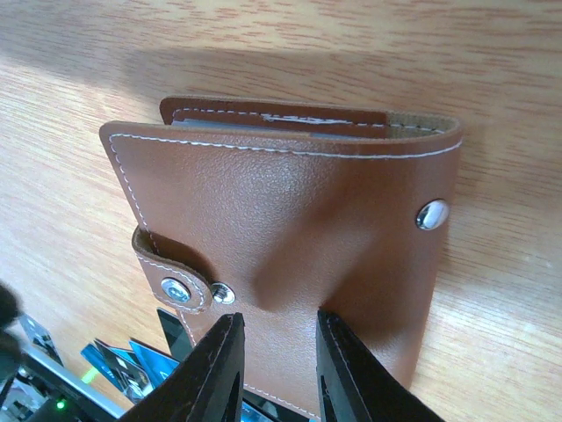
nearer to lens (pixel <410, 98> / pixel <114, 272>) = pixel <410, 98>
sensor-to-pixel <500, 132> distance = 0.06 metres
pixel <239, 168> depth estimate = 0.07 metres
